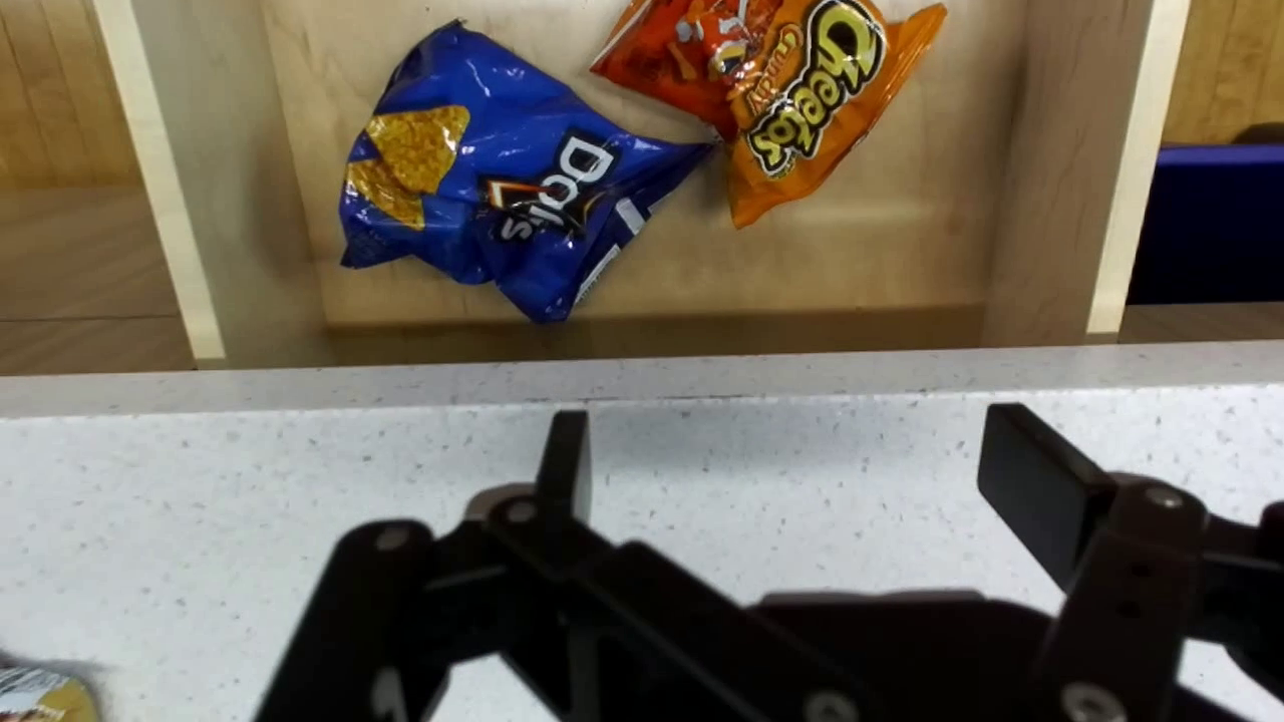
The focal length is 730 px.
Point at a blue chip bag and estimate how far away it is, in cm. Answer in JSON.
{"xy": [502, 187], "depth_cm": 29.4}
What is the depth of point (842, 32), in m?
0.280
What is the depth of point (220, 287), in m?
0.292
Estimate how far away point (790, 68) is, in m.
0.287
